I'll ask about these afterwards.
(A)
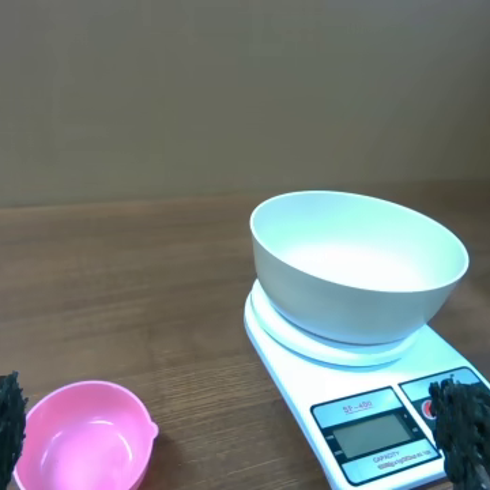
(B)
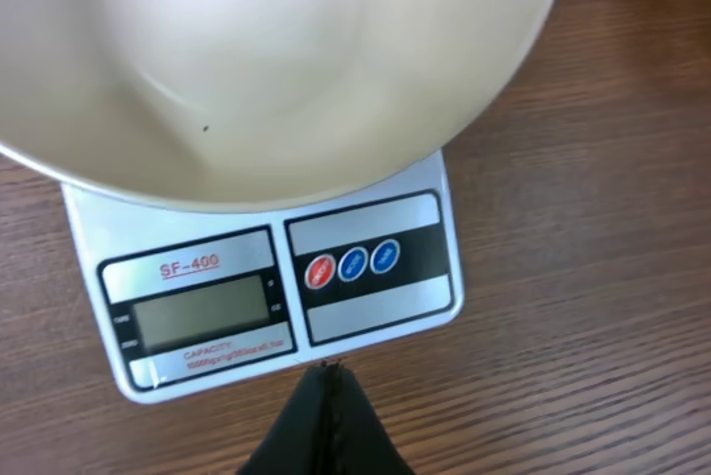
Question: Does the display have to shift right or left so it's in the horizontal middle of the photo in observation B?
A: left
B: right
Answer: B

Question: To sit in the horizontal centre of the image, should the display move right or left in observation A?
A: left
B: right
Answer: A

